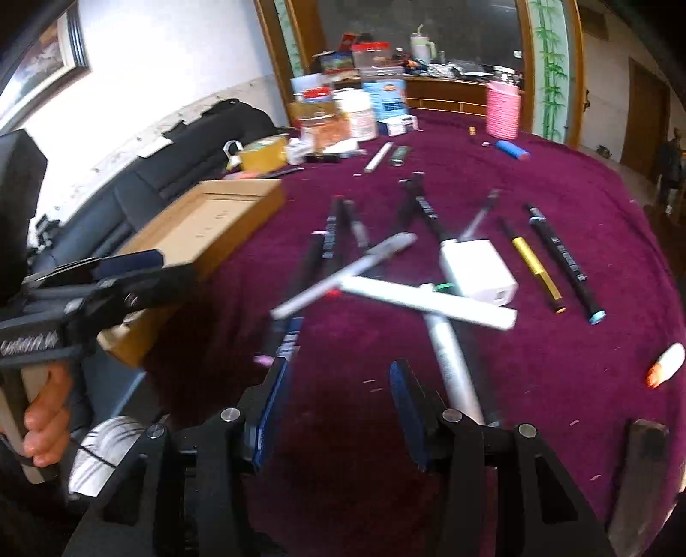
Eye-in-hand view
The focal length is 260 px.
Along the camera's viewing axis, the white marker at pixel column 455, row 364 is 16 centimeters out.
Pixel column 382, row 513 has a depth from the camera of 11 centimeters.
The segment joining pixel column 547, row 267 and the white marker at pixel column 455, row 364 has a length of 16 centimeters.
